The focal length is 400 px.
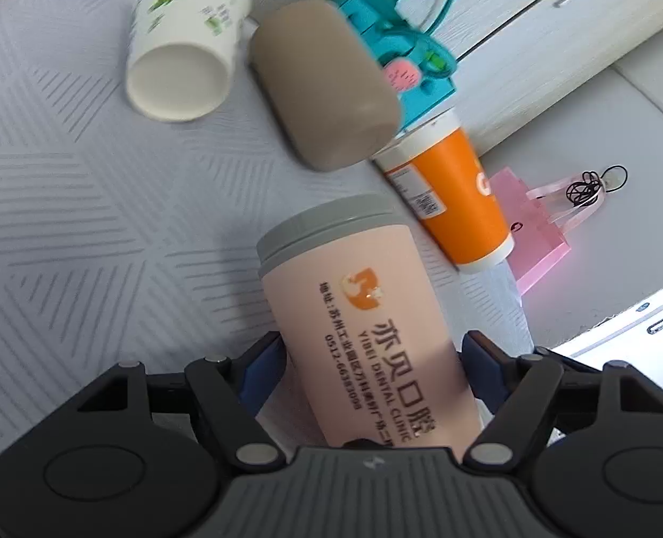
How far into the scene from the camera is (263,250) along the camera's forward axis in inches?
5.61

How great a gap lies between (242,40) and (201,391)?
26.3 centimetres

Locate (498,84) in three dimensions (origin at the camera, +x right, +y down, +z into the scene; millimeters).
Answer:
(443, -498, 924)

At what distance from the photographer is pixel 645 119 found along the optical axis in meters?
0.758

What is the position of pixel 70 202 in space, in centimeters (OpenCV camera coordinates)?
(-9.9, -2.3, 12.5)

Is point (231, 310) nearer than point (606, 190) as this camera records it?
Yes

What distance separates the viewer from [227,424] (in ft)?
0.243

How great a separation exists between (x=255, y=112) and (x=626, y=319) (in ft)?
2.903

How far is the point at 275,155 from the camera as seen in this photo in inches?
9.17

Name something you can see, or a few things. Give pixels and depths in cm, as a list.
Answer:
- white paper cup [185, 39]: 14.0 cm
- teal bag [399, 39]: 61.6 cm
- tan cup [324, 82]: 21.6 cm
- pink cup [367, 322]: 12.3 cm
- pink bag [532, 226]: 87.6 cm
- orange cup [452, 194]: 30.7 cm

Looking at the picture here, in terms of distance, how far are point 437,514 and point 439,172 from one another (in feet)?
0.938

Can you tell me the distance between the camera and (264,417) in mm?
146

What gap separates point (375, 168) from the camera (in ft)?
1.079

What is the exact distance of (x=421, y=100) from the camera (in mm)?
732

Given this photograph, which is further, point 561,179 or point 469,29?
point 561,179

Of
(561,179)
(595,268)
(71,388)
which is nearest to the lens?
(71,388)

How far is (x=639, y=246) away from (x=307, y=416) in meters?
0.894

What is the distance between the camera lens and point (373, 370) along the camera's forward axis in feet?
0.403
